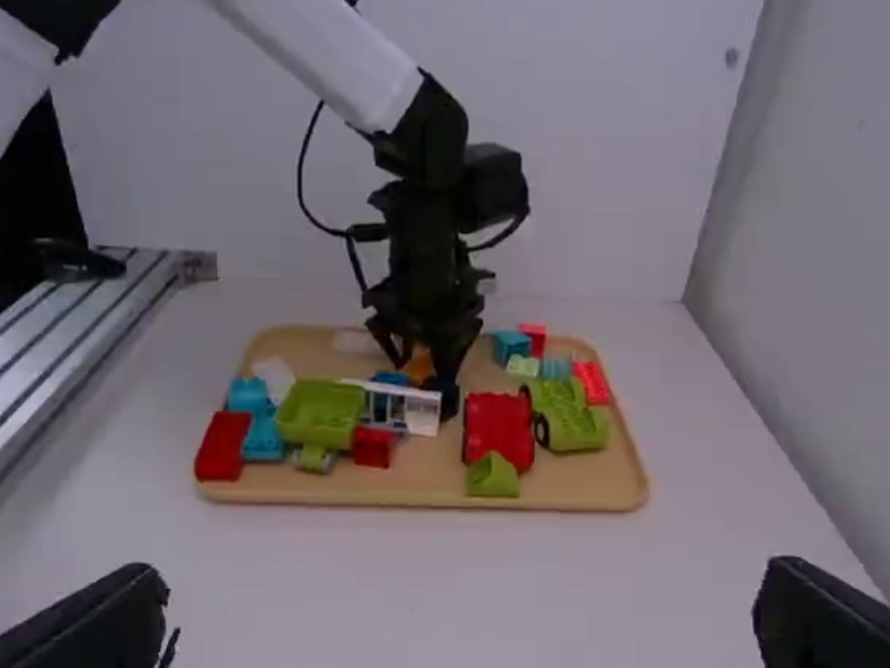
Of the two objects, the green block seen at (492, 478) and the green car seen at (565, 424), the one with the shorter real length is the green block.
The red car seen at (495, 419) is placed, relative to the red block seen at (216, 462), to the right in this shot.
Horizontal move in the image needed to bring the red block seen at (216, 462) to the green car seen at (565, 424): right.
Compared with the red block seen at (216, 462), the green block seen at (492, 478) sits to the right in the photo.
